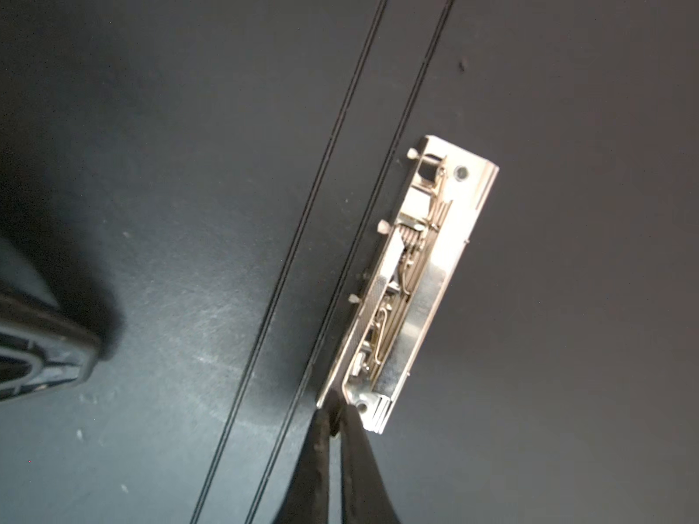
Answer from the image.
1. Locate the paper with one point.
paper not found
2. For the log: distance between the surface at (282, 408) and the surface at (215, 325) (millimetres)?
39 millimetres
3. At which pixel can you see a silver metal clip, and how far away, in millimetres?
(412, 291), 102 millimetres
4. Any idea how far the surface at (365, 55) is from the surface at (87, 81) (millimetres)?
88 millimetres
